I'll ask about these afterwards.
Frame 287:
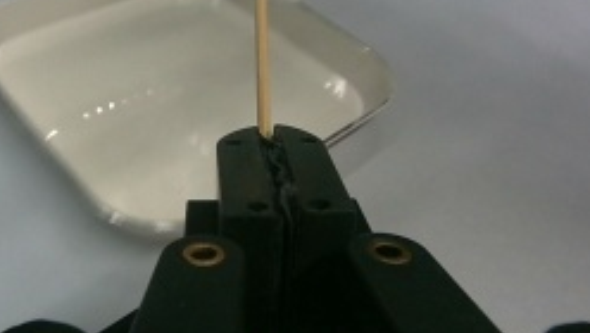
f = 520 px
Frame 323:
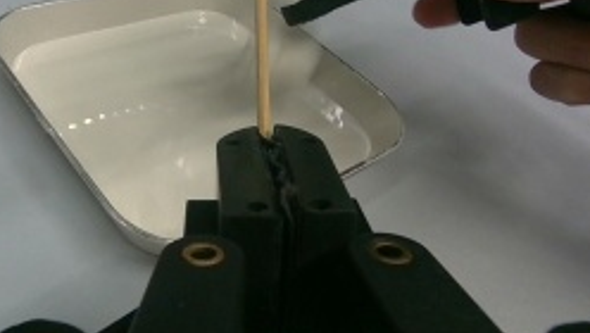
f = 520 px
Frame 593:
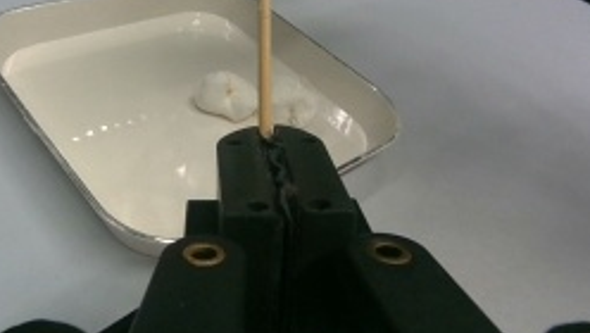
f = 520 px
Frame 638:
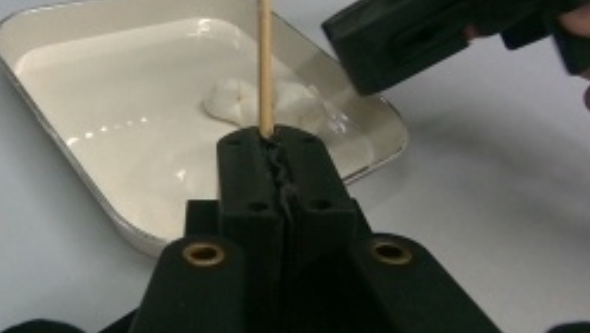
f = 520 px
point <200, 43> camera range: 27.8 cm
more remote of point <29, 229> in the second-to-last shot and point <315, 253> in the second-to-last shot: Point <29, 229> in the second-to-last shot
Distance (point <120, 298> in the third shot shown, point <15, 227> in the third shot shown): 4.6 cm
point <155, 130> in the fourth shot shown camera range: 22.0 cm
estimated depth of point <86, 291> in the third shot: 15.9 cm
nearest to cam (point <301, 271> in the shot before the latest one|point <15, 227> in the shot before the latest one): Point <301, 271> in the shot before the latest one
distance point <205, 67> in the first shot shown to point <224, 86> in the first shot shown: 1.6 cm
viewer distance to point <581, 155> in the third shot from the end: 31.1 cm
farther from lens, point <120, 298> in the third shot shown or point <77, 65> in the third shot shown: Point <77, 65> in the third shot shown
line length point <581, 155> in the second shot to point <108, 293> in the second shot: 26.7 cm
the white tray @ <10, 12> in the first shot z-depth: 22.1 cm
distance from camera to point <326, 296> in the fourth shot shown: 7.9 cm
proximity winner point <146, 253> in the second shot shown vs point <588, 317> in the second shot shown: Point <146, 253> in the second shot shown
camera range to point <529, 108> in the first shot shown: 27.8 cm
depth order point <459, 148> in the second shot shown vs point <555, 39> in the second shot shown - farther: Point <459, 148> in the second shot shown
